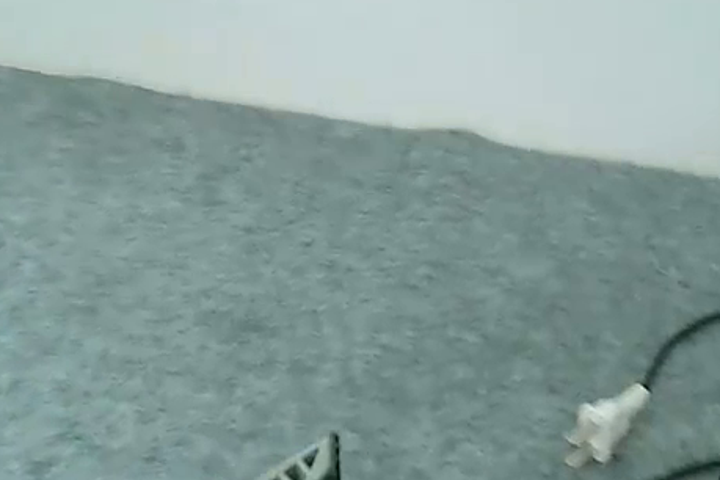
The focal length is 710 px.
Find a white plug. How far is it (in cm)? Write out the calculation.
Pixel: (603, 419)
Edges: (573, 466), (621, 392)
Size in pixels = √((621 − 573)² + (466 − 392)²) = 88 px
True size ≈ 3.8 cm
Depth = focal length × true size ÷ size in pixels = 710 × 3.8 ÷ 88 = 30.7 cm
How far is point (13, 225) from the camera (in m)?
0.39
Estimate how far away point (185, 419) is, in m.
0.31
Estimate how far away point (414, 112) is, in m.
0.46
